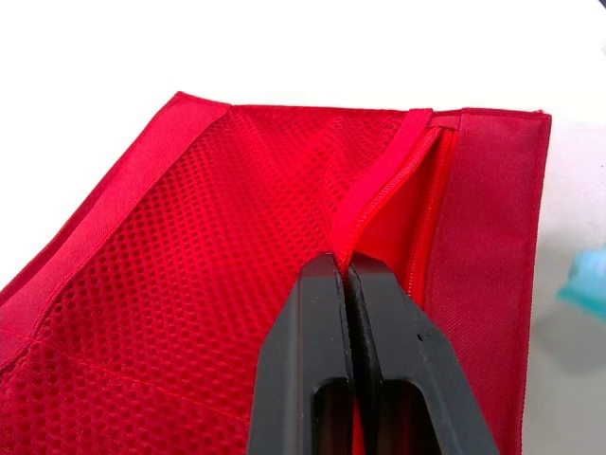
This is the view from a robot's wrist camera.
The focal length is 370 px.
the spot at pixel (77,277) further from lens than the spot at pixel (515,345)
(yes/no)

Yes.

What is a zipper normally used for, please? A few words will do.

Opening and closing fabric items

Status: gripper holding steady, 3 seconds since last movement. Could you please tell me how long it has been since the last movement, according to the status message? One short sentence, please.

It has been 3 seconds since the last movement.

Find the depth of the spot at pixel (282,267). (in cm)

The depth is 11.4 centimeters.

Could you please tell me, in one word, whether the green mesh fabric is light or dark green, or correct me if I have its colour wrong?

Red

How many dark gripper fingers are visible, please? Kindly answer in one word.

Two

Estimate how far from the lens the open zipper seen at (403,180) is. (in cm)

It's about 10.7 centimeters away.

